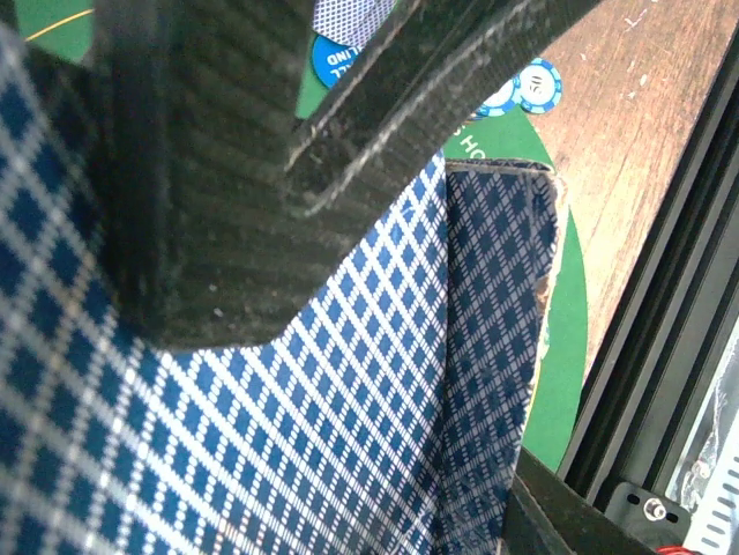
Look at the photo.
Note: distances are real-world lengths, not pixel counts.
[INFO] the spot at pixel (624, 362) distance from the spot at pixel (587, 50): 23.6 centimeters
[INFO] the spot at pixel (565, 127)–the spot at pixel (470, 375) distance: 31.6 centimeters
[INFO] camera proximity the spot at pixel (624, 362) vs the spot at pixel (470, 375): the spot at pixel (470, 375)
